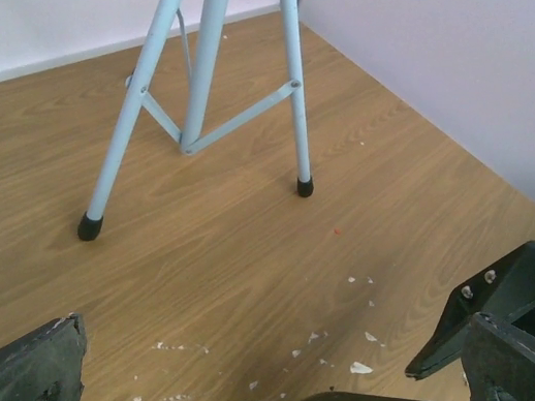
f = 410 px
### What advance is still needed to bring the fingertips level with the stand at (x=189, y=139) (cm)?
roughly 34.1 centimeters

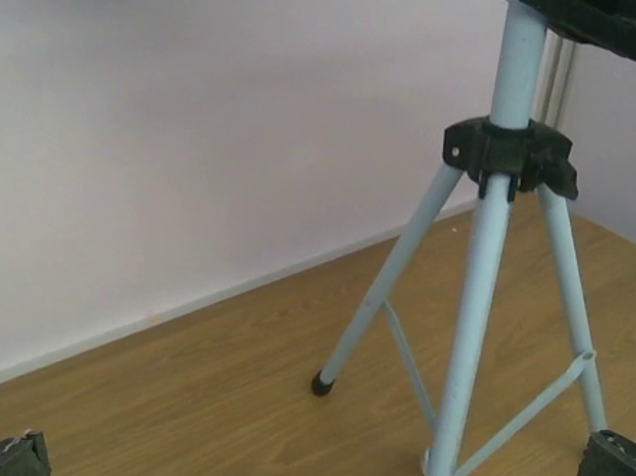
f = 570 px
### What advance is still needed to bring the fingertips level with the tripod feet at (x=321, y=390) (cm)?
roughly 35.9 centimeters

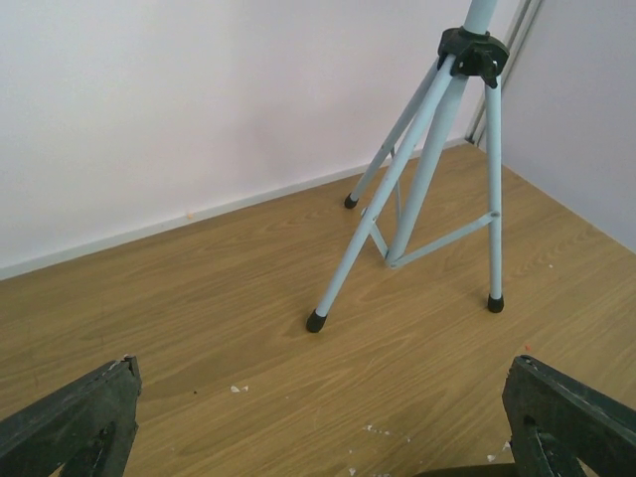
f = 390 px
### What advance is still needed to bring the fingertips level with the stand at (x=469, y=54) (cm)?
roughly 27.2 centimeters

